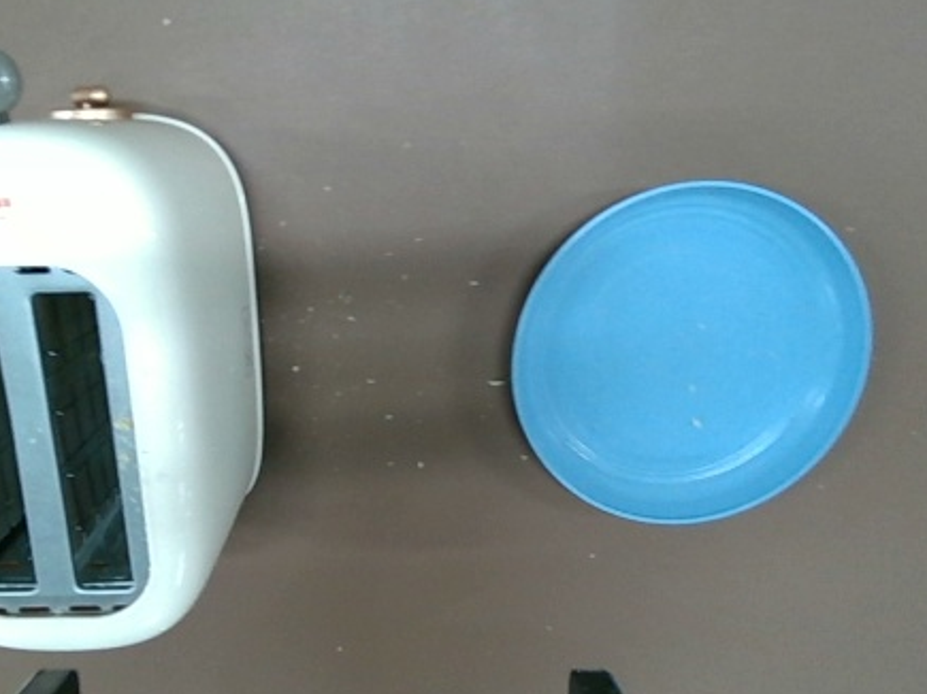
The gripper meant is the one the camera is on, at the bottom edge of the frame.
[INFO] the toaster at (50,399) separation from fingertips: 8 inches
